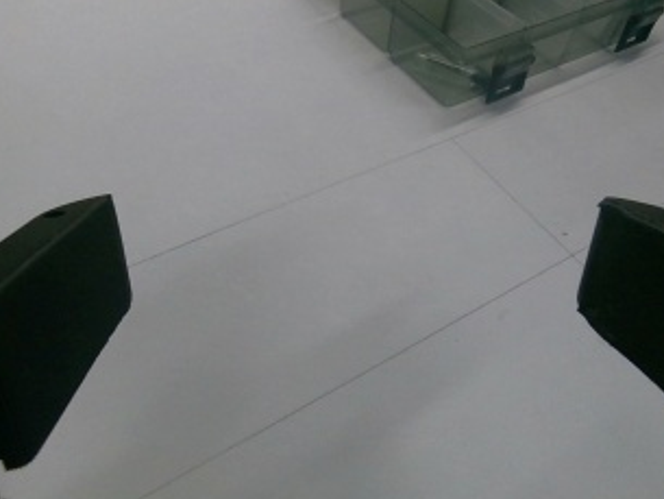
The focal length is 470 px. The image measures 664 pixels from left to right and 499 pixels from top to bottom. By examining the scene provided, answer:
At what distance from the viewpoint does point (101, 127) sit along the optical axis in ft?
0.85

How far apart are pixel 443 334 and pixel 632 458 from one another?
0.260 feet

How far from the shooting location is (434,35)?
26.2 centimetres

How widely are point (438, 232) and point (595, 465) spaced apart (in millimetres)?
113

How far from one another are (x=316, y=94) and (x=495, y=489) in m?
0.23

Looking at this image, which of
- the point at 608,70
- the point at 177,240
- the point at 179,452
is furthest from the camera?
the point at 608,70

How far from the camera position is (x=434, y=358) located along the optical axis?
0.19m

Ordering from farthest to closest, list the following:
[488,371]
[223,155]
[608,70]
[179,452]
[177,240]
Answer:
1. [608,70]
2. [223,155]
3. [177,240]
4. [488,371]
5. [179,452]

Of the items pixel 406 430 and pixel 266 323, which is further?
pixel 266 323

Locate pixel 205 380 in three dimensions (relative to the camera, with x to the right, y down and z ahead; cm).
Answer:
(-4.9, 5.1, 18.1)

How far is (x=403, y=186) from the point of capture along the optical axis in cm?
24.6

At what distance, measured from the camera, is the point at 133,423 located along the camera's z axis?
16.9 cm

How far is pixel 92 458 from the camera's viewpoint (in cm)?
16.2

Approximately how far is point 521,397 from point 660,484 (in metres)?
0.05

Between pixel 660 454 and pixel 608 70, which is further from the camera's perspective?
pixel 608 70

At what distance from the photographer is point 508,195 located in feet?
0.81

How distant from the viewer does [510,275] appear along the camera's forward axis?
0.22 m

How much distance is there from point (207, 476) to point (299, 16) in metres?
0.30

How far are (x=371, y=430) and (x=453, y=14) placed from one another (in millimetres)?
265

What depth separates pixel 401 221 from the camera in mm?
232

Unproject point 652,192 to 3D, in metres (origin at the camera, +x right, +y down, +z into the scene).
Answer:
(0.170, -0.030, 0.253)

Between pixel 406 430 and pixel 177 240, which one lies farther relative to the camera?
pixel 177 240

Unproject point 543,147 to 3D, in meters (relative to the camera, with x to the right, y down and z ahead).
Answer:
(0.119, -0.058, 0.270)
